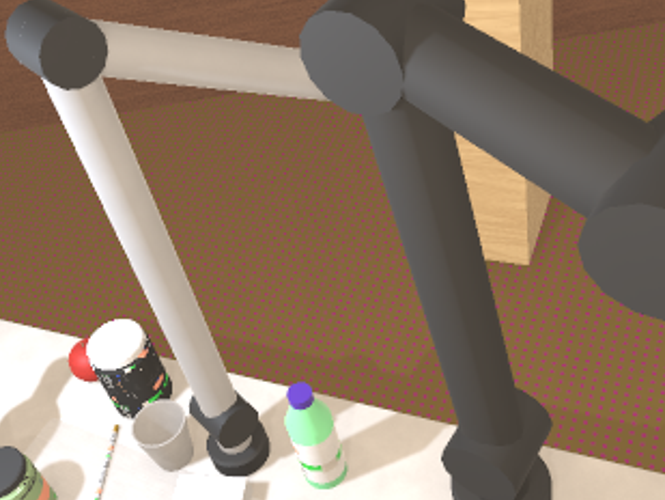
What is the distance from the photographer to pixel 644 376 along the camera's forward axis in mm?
2143

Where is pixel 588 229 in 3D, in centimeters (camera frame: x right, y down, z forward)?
(14.6, -1.2, 49.1)

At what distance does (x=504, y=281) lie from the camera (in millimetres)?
2447

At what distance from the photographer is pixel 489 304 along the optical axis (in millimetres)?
791

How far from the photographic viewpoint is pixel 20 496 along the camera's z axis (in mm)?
1048

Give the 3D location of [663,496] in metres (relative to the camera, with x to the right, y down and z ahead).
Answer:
(0.381, 0.284, 0.995)

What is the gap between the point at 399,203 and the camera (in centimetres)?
70.8

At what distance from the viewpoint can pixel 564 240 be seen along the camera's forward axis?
252.0cm

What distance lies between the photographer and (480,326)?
0.793 m

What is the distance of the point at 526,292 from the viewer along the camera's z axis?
7.889 ft

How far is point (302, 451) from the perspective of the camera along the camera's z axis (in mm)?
1021

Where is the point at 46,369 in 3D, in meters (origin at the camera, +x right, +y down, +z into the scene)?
(-0.453, 0.189, 1.310)
